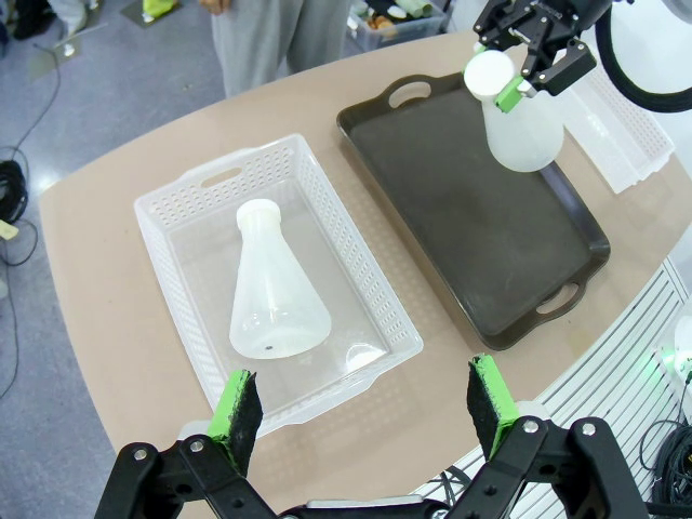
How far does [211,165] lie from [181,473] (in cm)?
38.9

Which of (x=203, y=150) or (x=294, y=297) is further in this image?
(x=203, y=150)

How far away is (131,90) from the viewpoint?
1.570 m

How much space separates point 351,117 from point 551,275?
366 mm

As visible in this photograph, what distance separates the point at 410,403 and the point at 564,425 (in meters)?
0.363

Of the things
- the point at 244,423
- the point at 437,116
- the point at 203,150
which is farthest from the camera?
the point at 437,116

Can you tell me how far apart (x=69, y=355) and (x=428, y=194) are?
138.4 cm

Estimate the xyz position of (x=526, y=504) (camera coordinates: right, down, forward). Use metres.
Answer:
(0.305, 0.407, 0.528)

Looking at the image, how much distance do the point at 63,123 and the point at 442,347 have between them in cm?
199.3

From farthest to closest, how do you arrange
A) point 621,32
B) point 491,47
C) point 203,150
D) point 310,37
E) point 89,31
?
point 89,31 > point 621,32 > point 310,37 > point 203,150 > point 491,47

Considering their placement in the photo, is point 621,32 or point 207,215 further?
point 621,32

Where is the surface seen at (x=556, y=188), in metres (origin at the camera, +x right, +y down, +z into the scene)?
(0.332, -0.120, 0.552)

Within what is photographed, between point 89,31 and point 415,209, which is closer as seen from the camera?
point 415,209

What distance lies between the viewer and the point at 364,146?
54.1 centimetres

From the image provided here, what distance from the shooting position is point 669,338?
0.646 metres

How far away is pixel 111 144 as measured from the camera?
147.3cm

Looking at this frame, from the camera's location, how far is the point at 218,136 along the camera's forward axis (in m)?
0.523

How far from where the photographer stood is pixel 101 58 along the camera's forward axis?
163.3cm

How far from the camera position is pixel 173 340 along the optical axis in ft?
1.399

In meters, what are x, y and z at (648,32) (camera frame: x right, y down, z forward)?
(1.150, -0.881, 0.972)

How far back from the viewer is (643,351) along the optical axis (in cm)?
64.0

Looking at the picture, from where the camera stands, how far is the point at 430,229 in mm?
508

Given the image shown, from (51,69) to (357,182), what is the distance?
225.8 centimetres
